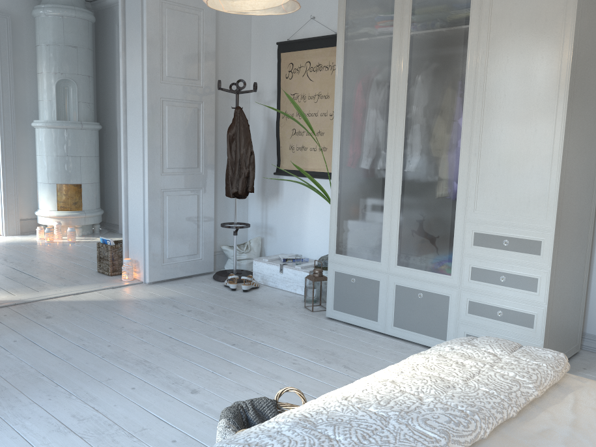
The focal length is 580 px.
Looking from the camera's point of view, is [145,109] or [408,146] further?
[408,146]

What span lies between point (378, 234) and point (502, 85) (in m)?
3.37

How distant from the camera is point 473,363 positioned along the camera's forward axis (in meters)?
1.51

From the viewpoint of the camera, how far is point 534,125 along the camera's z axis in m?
2.86

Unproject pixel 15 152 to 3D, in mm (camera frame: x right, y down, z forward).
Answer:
(-3277, -820, 6722)

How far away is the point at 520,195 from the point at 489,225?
0.22 m

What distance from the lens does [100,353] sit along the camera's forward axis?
123 inches

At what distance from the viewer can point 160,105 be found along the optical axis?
179 inches

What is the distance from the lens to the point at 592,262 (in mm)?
3418

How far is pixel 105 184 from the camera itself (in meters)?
7.44

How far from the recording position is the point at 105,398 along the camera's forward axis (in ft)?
8.49

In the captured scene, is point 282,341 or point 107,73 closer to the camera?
point 282,341

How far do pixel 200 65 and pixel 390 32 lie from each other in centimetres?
282

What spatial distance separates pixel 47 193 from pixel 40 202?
0.17 metres

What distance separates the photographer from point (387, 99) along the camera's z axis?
21.7ft

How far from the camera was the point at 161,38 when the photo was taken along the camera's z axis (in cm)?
449

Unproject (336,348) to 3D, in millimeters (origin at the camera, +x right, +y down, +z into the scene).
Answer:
(222, 721, 3324)

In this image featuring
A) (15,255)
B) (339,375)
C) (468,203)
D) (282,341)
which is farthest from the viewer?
(15,255)

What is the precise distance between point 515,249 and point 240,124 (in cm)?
254

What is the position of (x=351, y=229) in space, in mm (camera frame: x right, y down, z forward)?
(588, 69, 6363)

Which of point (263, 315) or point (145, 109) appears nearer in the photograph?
point (263, 315)

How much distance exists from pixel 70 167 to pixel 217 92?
255 centimetres

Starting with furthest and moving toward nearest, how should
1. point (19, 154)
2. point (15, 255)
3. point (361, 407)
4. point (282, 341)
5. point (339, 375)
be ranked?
point (19, 154) > point (15, 255) > point (282, 341) > point (339, 375) > point (361, 407)
